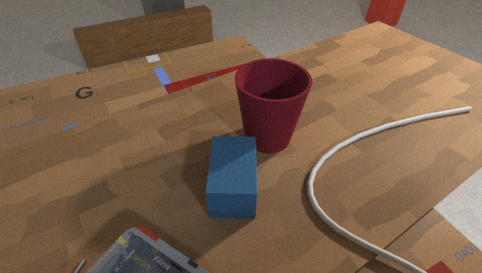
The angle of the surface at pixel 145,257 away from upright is 90°.
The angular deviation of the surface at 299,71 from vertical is 9°.
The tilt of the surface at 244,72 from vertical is 9°.
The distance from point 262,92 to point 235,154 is 0.093m.
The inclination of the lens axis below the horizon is 45°.
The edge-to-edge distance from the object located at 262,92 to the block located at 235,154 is 0.011m.
